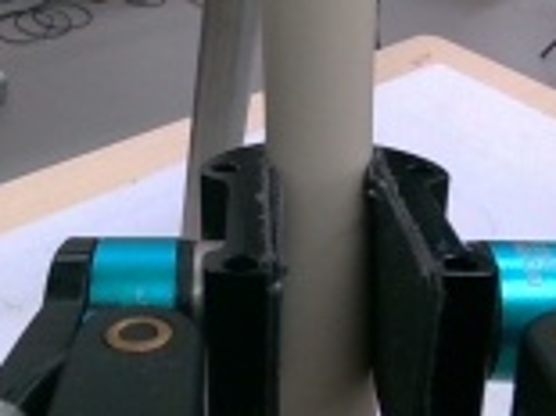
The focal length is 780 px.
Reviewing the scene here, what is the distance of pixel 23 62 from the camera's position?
2.021 meters

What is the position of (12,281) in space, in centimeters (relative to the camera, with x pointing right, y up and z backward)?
(-16.5, -4.5, -47.8)

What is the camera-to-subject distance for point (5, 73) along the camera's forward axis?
196.4 centimetres

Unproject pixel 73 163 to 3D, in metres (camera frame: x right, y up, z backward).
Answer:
(-0.157, 0.035, -0.589)

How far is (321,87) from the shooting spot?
0.280ft

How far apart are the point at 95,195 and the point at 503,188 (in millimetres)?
329

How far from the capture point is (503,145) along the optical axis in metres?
0.706

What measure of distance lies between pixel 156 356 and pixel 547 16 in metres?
3.079

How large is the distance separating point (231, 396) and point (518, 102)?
754 millimetres

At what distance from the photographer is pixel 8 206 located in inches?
21.08

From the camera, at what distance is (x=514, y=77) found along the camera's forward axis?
2.828 ft

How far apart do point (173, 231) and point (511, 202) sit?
0.902 ft

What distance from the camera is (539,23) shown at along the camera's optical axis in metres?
2.835

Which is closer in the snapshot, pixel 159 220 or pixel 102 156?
pixel 159 220

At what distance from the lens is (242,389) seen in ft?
0.261

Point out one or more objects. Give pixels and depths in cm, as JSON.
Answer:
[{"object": "white spatula", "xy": [317, 16], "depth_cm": 8.4}]

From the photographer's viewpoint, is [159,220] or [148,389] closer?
[148,389]
